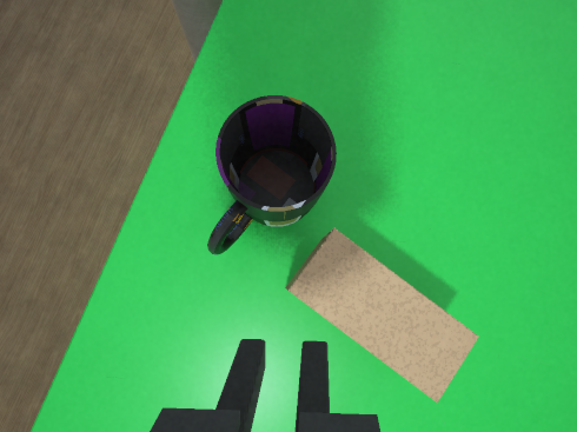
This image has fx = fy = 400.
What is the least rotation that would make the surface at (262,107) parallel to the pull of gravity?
roughly 1°
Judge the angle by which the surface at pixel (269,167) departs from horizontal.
roughly 0°
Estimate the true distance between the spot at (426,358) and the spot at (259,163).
roughly 21 cm
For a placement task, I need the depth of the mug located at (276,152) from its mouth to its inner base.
roughly 10 cm
